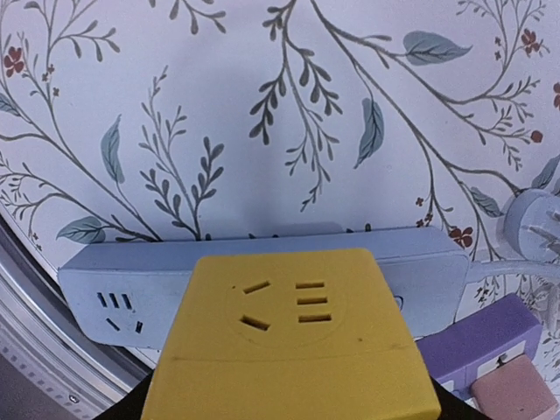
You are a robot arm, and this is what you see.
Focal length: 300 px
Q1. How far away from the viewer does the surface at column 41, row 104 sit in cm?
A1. Around 10.0 cm.

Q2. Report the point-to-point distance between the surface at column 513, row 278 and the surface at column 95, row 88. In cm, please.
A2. Somewhere around 23.7 cm.

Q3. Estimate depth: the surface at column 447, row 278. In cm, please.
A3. About 10.3 cm.

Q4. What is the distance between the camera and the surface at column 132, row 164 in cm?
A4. Close to 11.2 cm.

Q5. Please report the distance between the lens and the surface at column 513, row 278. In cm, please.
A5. Roughly 13.9 cm from the viewpoint.

